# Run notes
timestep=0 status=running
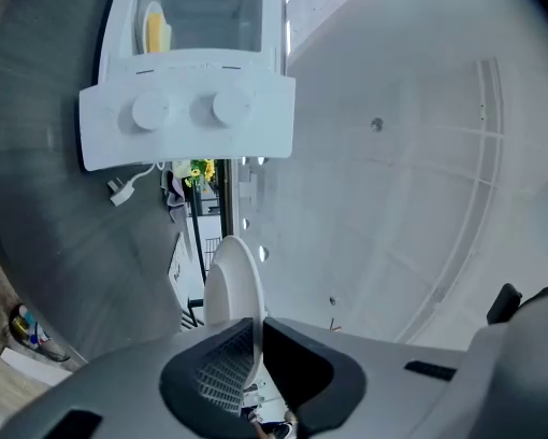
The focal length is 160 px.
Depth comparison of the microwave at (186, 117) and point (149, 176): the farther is point (149, 176).
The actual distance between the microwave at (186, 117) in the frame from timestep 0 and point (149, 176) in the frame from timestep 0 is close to 0.309 m.
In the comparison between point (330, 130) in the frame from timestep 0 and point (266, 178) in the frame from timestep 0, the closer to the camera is point (330, 130) in the frame from timestep 0.
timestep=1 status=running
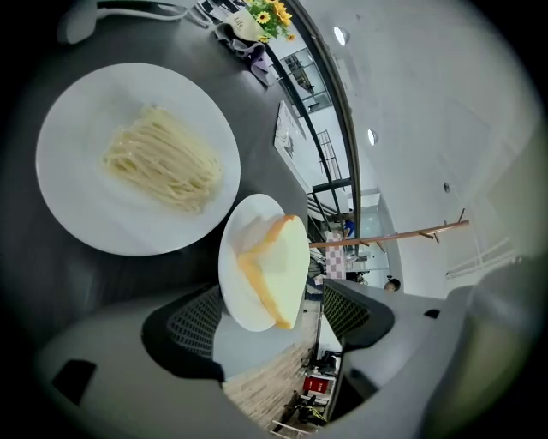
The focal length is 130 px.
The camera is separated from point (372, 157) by 3.919 m.
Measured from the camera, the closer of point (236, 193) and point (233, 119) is point (236, 193).
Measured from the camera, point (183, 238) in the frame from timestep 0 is 0.649 m away.
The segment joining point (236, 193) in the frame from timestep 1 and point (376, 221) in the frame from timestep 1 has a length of 5.874 m.
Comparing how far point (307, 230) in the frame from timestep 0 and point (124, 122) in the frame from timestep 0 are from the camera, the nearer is point (124, 122) in the frame from timestep 0.
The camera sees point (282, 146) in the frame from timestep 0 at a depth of 0.184 m.
